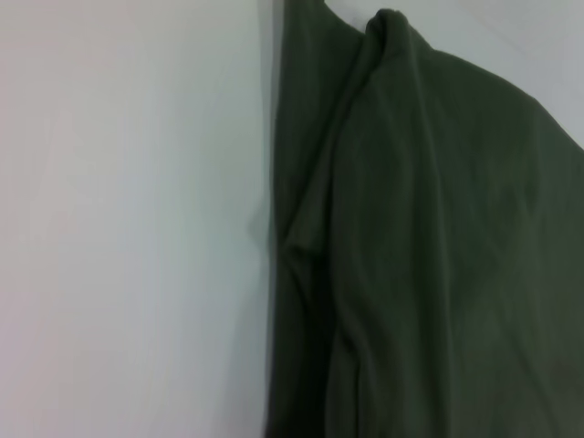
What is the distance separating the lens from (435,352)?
0.21 m

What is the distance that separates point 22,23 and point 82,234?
76mm

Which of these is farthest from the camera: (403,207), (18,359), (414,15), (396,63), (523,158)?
(414,15)

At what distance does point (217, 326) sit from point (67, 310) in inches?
2.00

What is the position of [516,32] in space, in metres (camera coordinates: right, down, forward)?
(0.180, -0.150, 0.441)

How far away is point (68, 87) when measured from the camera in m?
0.19

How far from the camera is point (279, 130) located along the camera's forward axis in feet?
0.78

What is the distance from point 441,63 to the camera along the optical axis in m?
0.29

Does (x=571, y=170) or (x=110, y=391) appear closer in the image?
(x=110, y=391)

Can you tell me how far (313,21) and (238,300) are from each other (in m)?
0.14

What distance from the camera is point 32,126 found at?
0.585ft

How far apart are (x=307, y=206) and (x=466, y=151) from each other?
0.10 metres

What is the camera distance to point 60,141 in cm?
18.2

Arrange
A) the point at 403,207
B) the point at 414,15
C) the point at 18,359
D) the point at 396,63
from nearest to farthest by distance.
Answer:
the point at 18,359
the point at 403,207
the point at 396,63
the point at 414,15

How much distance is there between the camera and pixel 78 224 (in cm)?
17.7

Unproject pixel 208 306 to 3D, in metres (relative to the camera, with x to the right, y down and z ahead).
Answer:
(-0.027, 0.029, 0.195)

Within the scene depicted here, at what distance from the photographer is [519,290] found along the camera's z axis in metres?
0.27

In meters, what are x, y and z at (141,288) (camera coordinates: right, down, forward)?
(-0.047, 0.022, 0.182)

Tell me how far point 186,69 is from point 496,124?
0.17 meters

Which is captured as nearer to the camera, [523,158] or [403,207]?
[403,207]

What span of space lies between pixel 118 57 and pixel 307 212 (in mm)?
91

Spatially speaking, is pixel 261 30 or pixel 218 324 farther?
pixel 261 30

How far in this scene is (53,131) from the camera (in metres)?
0.18
